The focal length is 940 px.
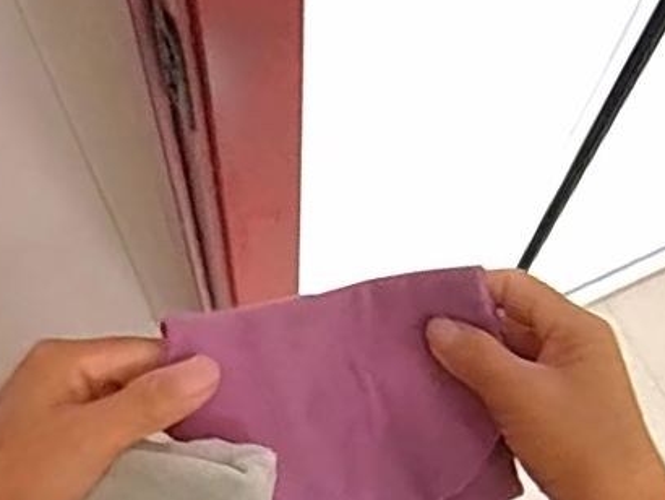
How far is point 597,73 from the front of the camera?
760 mm

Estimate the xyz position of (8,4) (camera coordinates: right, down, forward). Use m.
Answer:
(-0.568, -0.430, 1.689)

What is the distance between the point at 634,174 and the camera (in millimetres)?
1700

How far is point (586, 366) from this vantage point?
36.4cm

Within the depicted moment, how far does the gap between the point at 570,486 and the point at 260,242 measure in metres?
0.417

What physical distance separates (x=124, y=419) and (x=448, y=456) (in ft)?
0.445

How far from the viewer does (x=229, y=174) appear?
2.080 ft

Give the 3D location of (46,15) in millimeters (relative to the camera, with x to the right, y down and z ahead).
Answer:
(-503, -411, 1690)

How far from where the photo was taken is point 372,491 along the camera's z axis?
406mm

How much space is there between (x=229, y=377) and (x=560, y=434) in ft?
0.434

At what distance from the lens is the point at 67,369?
0.366 metres

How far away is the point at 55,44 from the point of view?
1.686 meters

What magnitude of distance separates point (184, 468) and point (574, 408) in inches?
5.87

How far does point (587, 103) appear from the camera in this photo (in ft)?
2.598

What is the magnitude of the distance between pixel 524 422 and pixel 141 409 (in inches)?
5.80

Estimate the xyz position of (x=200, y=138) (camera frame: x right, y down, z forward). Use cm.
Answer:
(-8.4, -7.1, 60.8)

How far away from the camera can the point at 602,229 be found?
156.7cm
